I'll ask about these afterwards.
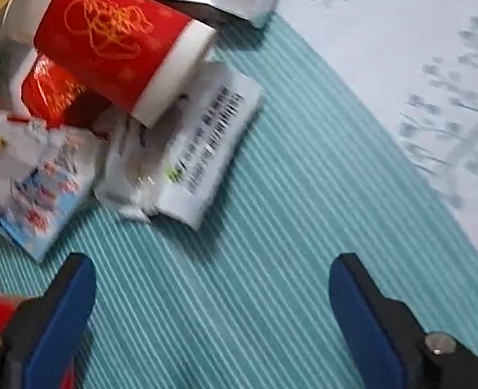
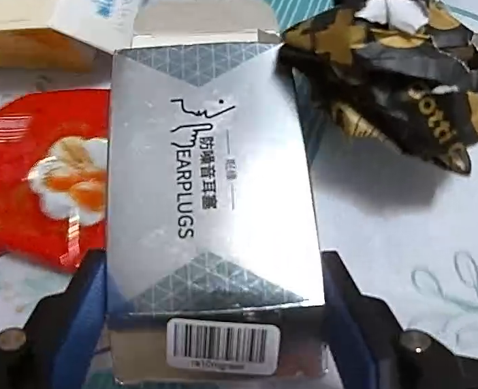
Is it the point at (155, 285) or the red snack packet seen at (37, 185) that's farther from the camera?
The red snack packet seen at (37, 185)

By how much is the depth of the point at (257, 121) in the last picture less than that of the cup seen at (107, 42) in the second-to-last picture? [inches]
1.1 in

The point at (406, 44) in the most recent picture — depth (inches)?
4.4 in

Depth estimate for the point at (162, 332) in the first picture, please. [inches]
7.3 in

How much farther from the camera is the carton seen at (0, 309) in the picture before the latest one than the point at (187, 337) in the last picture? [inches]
2.7 in

